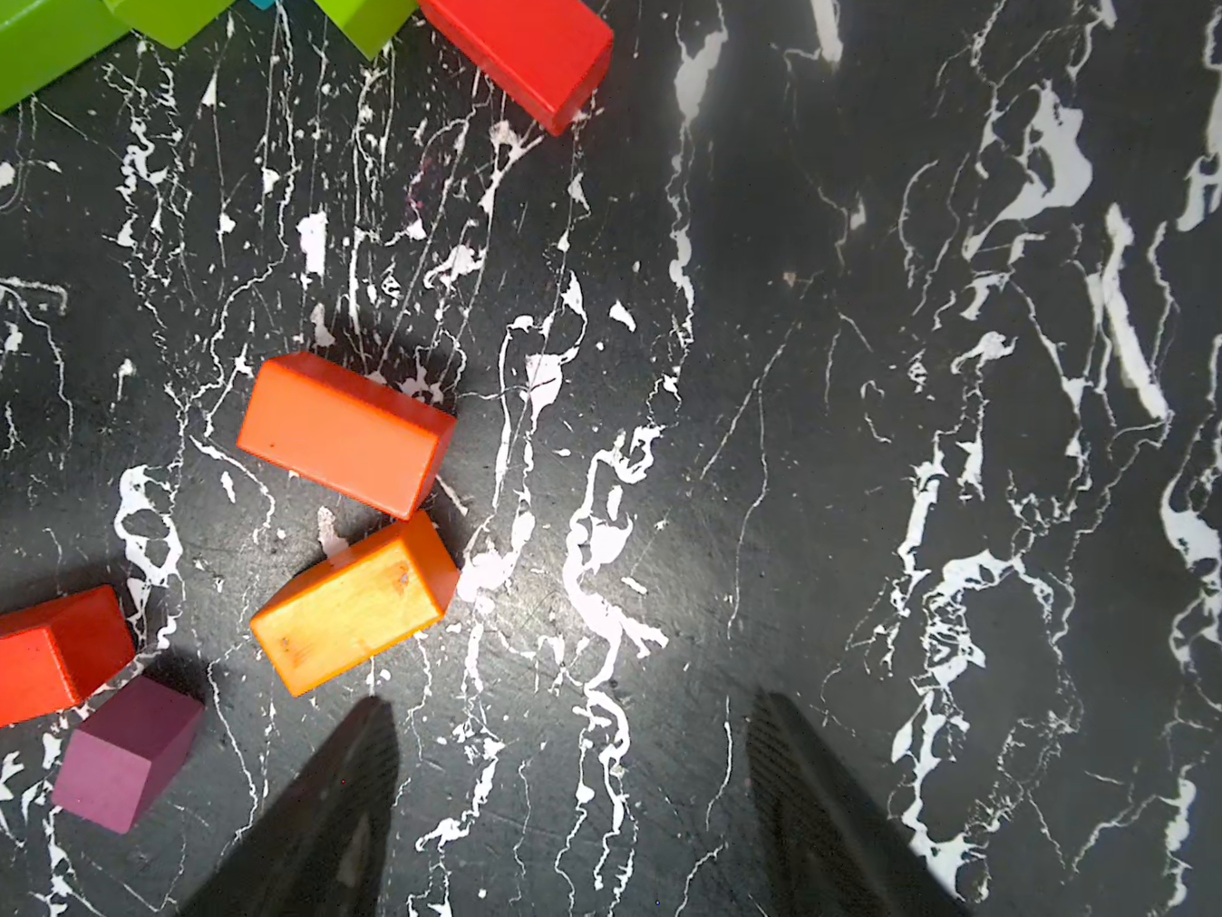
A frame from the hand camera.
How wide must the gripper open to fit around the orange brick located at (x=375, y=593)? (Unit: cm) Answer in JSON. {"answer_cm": 3}
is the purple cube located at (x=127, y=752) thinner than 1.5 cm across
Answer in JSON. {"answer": false}
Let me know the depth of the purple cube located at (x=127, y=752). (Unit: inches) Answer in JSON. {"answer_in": 8}
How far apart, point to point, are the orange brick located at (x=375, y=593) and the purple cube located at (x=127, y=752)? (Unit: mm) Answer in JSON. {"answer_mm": 103}
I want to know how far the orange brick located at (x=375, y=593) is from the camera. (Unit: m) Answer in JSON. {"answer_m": 0.20}
